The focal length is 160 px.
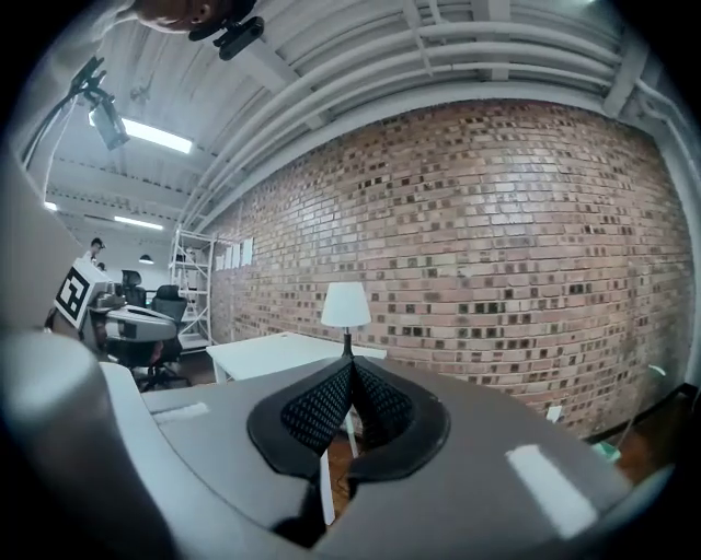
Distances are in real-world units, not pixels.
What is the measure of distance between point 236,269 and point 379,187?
5.912ft

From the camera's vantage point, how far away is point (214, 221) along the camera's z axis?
8.093 feet

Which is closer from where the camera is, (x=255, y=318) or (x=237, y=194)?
(x=255, y=318)

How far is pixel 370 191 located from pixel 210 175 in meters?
2.66

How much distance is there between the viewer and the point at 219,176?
1669mm

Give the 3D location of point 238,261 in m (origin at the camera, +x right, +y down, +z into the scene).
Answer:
(-1.334, -0.157, 1.728)

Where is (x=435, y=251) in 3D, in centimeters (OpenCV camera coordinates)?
(42.5, -12.3, 78.2)

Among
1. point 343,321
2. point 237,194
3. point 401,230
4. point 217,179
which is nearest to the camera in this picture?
point 343,321

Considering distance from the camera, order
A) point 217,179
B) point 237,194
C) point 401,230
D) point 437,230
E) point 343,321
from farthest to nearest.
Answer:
point 237,194 → point 217,179 → point 401,230 → point 437,230 → point 343,321

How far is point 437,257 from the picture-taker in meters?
0.77

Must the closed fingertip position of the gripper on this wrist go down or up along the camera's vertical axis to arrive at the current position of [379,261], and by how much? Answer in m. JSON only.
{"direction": "up", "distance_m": 0.128}

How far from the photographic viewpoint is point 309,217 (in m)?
1.22

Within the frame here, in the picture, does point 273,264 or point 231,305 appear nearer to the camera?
point 273,264

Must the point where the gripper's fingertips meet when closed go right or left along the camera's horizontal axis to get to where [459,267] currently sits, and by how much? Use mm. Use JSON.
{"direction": "right", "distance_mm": 531}

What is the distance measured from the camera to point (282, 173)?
58.76 inches

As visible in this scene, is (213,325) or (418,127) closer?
(418,127)

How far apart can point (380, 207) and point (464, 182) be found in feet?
1.64

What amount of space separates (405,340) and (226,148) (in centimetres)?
241.3

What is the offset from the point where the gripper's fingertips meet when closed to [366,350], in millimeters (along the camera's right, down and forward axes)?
(87, 355, 740)

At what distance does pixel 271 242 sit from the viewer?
1.43 meters

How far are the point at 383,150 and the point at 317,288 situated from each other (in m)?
1.06

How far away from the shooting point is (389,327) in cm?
86.1

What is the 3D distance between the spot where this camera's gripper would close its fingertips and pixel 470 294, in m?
0.81

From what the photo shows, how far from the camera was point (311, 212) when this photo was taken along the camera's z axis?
1210 millimetres

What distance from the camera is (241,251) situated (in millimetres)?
1708

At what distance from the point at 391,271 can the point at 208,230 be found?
3.56m

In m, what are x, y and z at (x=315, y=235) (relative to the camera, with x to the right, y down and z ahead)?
(-0.256, -0.287, 1.163)
